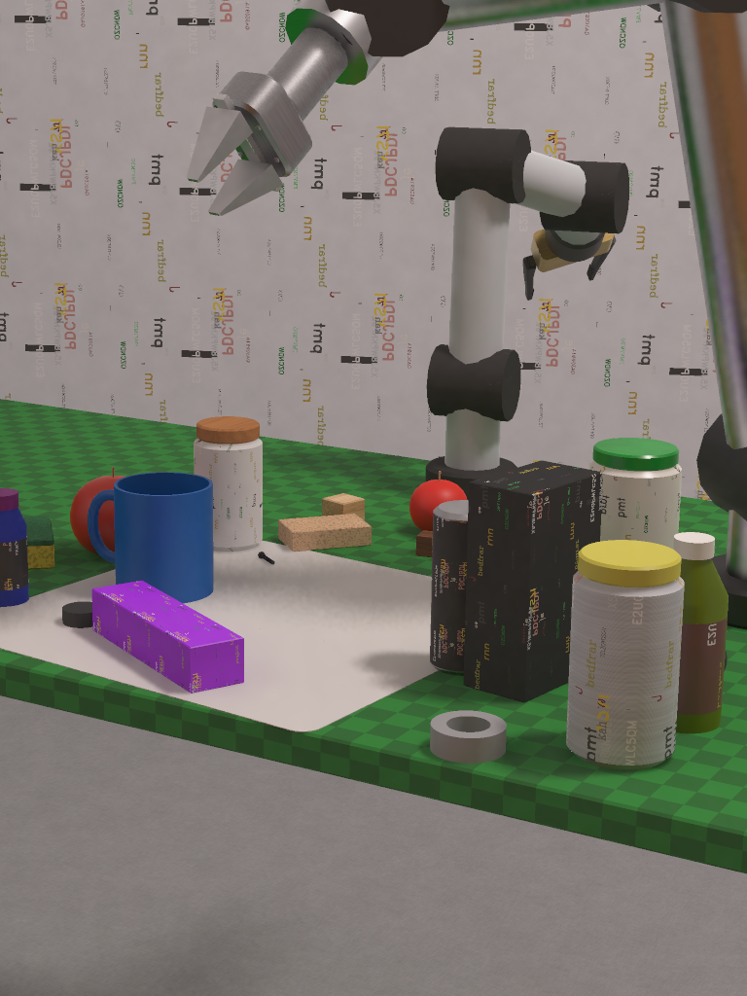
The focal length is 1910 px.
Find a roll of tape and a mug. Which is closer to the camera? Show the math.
Roll of tape: pixel (468, 736), depth ≈ 135.3 cm
Mug: pixel (160, 532), depth ≈ 168.1 cm
Compare the depths: 135.3 < 168.1
Closer: roll of tape
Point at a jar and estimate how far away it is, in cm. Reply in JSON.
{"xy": [639, 489], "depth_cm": 178.5}
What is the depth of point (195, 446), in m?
1.852
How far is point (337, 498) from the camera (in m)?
1.950
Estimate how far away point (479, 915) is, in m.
3.166
